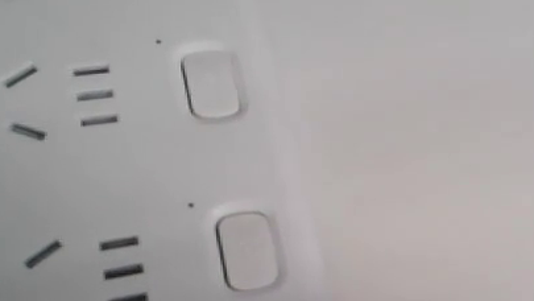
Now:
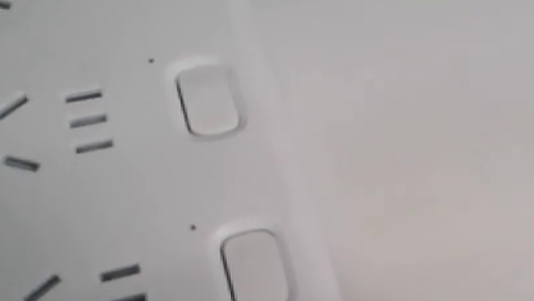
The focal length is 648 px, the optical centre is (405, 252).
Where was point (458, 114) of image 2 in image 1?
[428, 152]
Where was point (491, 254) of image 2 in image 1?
[449, 281]
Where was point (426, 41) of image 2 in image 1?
[404, 83]
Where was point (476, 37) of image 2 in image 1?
[449, 83]
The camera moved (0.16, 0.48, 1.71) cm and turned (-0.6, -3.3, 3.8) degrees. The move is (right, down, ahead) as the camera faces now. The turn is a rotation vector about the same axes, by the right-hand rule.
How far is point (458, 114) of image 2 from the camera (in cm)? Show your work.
Same point in image 1: (428, 152)
Lens distortion: small
Without the rotation = (428, 152) rotated by (0.6, 3.3, -3.8) degrees = (459, 142)
Disparity in y = 142 - 114 = 28 px
Pixels from centre = 142 - 252 = -110 px
Depth = (focal length · move down - pixels from centre · move ahead) / disparity = (648 · 0.48 - (-110) · 1.71) / 28 = (311.04 - (-188.1)) / 28 = 499.14 / 28 = 17.8 cm
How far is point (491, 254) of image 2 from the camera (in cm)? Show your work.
Same point in image 1: (449, 281)
Lens distortion: small
Without the rotation = (449, 281) rotated by (0.6, 3.3, -3.8) degrees = (488, 270)
Disparity in y = 270 - 254 = 16 px
Pixels from centre = 270 - 252 = 18 px
Depth = (focal length · move down - pixels from centre · move ahead) / disparity = (648 · 0.48 - 18 · 1.71) / 16 = (311.04 - 30.78) / 16 = 280.26 / 16 = 17.5 cm
